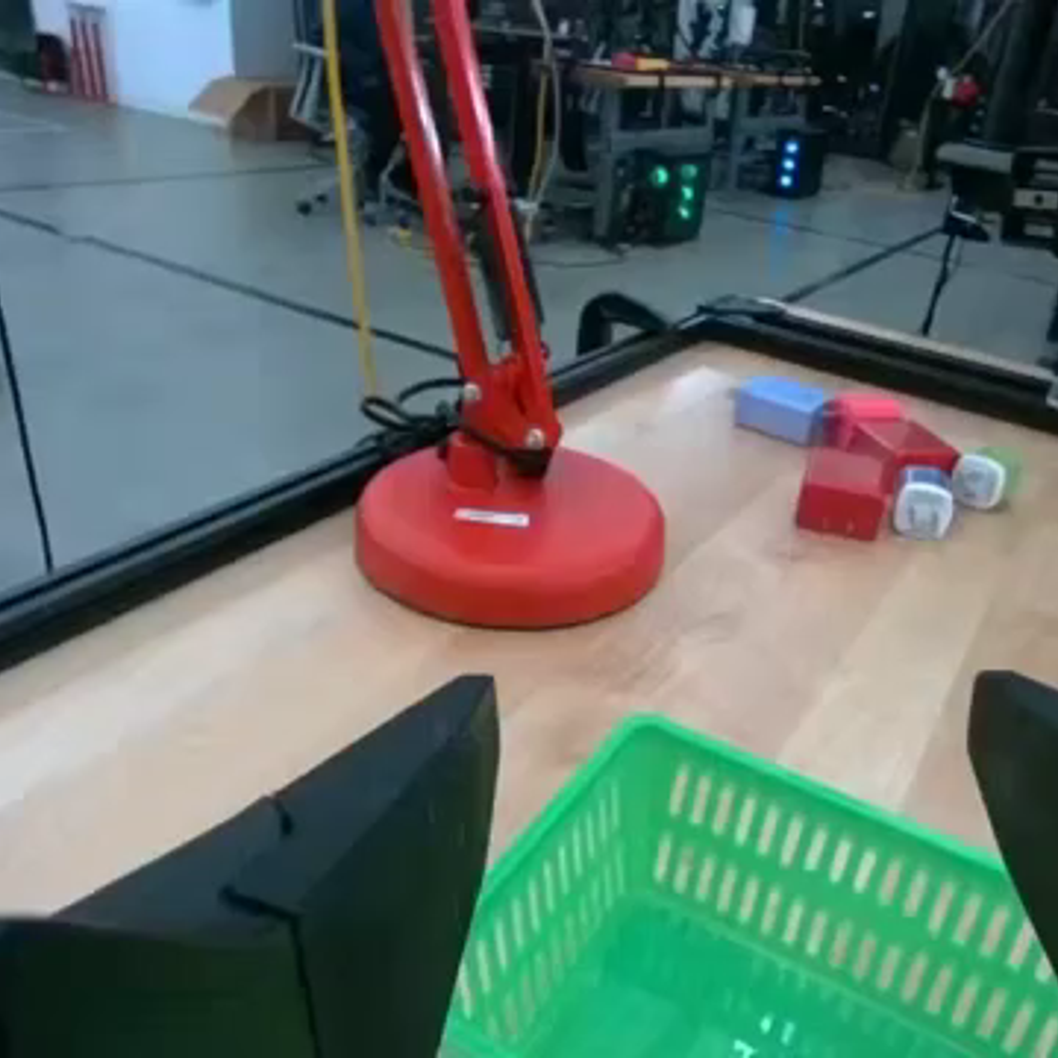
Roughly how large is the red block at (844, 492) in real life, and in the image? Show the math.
Physical span: about 4.4 cm
Endpoints: (803, 485), (887, 501)
Span in the image = sqrt((887 - 803)^2 + (501 - 485)^2) = 86 px
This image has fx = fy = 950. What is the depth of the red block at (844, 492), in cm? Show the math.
Depth = focal length * physical span / span in the image = 950 * 4.4 / 86 = 48.6 cm
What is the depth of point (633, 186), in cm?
493.8
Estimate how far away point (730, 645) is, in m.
0.41
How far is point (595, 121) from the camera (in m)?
4.84
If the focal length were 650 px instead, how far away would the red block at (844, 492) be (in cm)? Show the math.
Depth = focal length * physical span / span in the image = 650 * 4.4 / 86 = 33.3 cm
